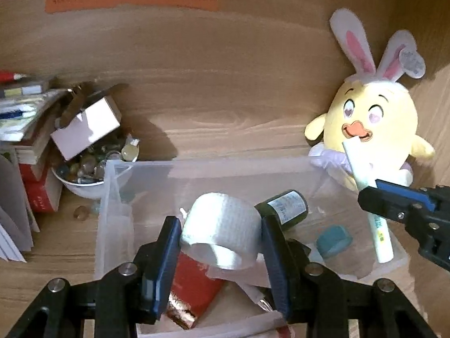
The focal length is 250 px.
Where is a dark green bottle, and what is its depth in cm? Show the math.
Pixel: (284, 208)
Endpoints: (276, 195), (292, 227)
Span in the image = sqrt((292 - 276)^2 + (227 - 195)^2) = 36 px
True span: about 3.8 cm
Depth = focal length * true span / span in the image = 250 * 3.8 / 36 = 26.4 cm
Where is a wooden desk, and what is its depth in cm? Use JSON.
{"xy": [62, 246], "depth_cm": 21.3}
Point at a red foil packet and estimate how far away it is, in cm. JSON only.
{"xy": [193, 286], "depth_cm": 18.2}
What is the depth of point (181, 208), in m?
0.273
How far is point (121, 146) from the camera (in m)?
0.266
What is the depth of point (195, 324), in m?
0.166
